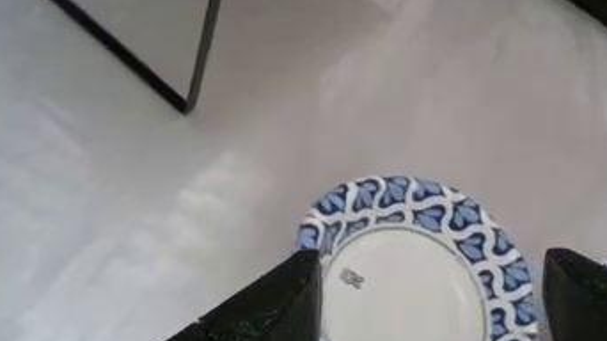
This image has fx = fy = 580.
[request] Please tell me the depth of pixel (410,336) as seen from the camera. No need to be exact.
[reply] Around 16 inches.
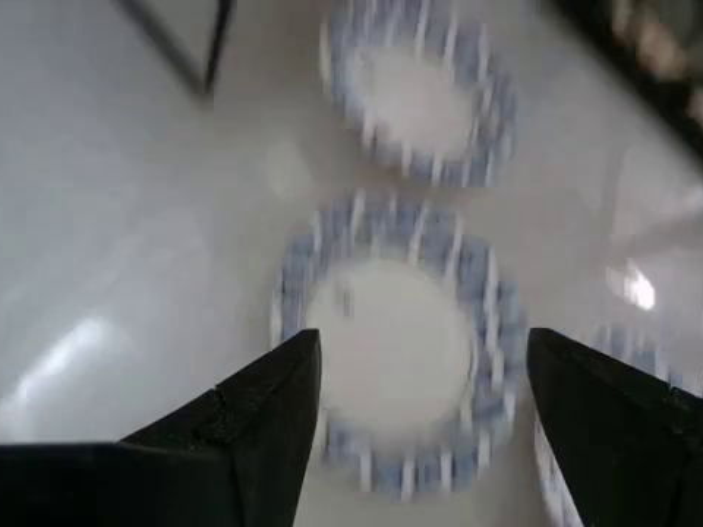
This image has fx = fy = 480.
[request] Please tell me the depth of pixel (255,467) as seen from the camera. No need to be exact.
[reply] Around 3 inches.
